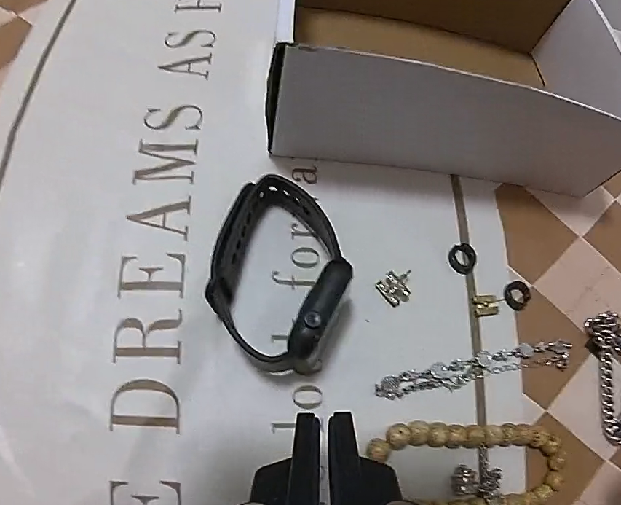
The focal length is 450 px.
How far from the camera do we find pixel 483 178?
0.216 m

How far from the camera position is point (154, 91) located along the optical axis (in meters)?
0.208

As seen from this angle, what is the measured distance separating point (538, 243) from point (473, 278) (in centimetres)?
4.7

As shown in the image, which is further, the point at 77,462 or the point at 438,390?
the point at 438,390

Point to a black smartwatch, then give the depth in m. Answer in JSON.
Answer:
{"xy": [279, 287], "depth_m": 0.180}

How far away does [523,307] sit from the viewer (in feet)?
0.630

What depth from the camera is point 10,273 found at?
0.164 meters

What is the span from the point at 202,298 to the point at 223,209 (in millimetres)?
40

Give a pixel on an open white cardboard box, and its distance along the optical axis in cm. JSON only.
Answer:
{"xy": [461, 134], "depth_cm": 18.2}

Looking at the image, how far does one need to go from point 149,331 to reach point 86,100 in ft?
0.419

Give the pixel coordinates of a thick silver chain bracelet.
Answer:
(618, 378)

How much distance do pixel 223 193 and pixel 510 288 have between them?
137 millimetres

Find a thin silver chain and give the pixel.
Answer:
(469, 371)

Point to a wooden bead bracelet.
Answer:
(469, 469)

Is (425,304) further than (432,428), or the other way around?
(425,304)

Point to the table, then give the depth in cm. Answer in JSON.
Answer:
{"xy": [25, 265], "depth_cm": 16.7}

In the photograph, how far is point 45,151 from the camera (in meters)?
0.188

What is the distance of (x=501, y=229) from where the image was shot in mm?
207

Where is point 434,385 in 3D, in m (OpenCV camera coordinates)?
(0.051, 0.054, 0.173)

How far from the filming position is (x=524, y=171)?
20.6 centimetres

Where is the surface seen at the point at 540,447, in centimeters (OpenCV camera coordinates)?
(10.4, 8.5, 16.8)

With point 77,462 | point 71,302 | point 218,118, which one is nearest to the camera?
point 77,462

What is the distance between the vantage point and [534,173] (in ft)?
0.679
